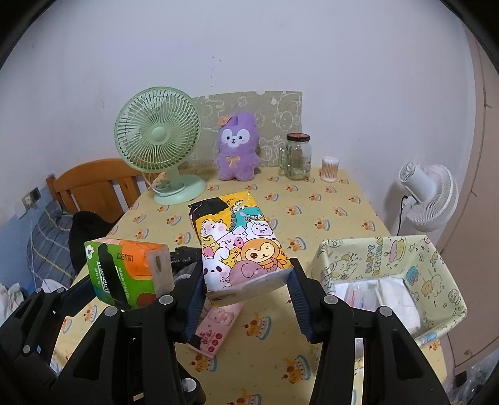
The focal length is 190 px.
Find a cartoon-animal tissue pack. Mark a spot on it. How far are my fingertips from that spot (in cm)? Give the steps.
Where the fingertips would meet: pixel (249, 267), depth ≈ 12.9 cm
Cartoon-animal tissue pack: pixel (246, 263), depth ≈ 10.1 cm
Forward = object depth - fingertip depth = 10.1 - 12.9 = -2.8 cm
Right of the fingertips ≈ -0.2 cm
Down from the fingertips ≈ -1.0 cm
Straight-line distance = √(forward² + right² + down²) = √((-2.8)² + (-0.2)² + (-1.0)²) = 3.0 cm
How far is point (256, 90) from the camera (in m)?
0.538
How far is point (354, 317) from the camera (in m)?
0.061
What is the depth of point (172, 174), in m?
0.536
